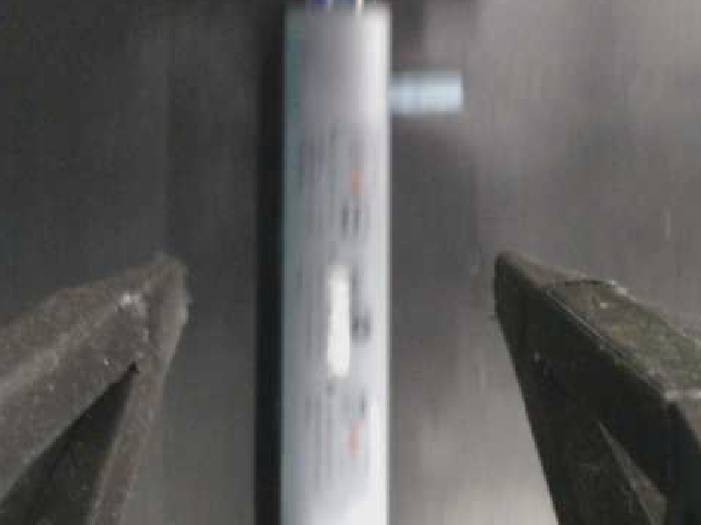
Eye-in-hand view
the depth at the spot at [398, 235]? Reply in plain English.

The distance from the camera to the spot at [398, 235] is 22.7 centimetres.

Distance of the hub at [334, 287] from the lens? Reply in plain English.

In this image, the depth of the hub at [334, 287] is roughly 20.8 centimetres.

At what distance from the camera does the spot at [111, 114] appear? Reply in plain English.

The camera sees the spot at [111, 114] at a depth of 22.2 centimetres.

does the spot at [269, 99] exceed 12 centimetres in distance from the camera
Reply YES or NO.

YES

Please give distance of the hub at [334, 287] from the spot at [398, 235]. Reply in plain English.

The vector from the hub at [334, 287] to the spot at [398, 235] has a length of 2.7 centimetres.

